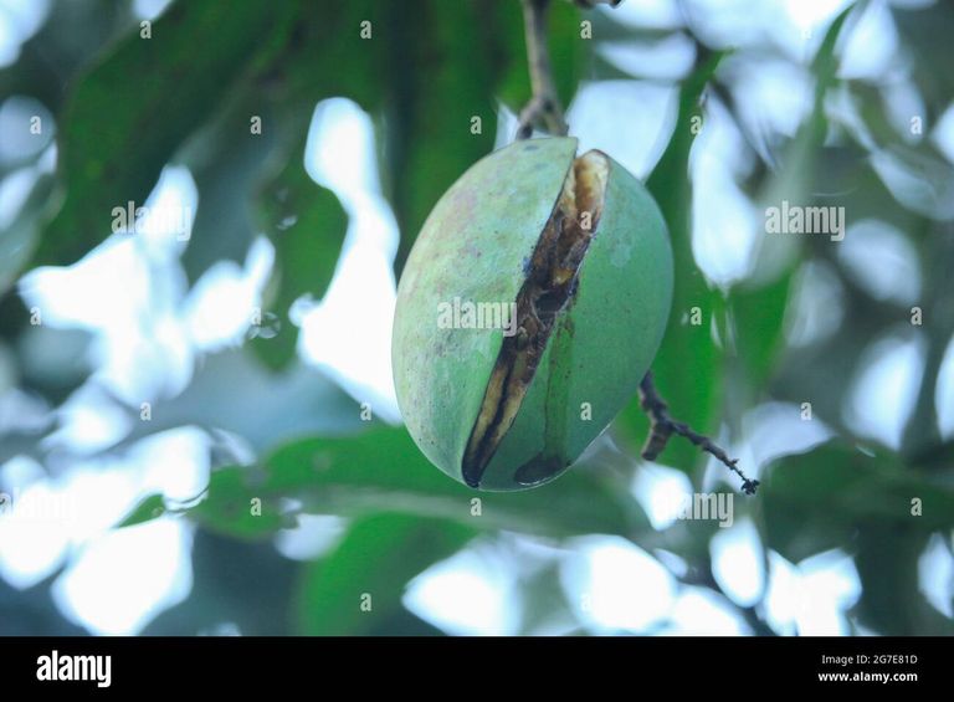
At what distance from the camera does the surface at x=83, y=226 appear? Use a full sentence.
Seen from the camera, the surface at x=83, y=226 lies at a depth of 0.645 meters.
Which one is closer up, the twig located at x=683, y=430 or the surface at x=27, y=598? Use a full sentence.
Between the surface at x=27, y=598 and the twig located at x=683, y=430, the nearer to the camera turns out to be the twig located at x=683, y=430.
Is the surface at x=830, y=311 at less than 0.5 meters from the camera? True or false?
False
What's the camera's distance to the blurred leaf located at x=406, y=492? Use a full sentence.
The camera's distance to the blurred leaf located at x=406, y=492 comes out to 0.660 meters.
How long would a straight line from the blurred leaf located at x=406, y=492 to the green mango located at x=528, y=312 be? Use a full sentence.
The Euclidean distance from the blurred leaf located at x=406, y=492 to the green mango located at x=528, y=312 measures 0.186 meters.
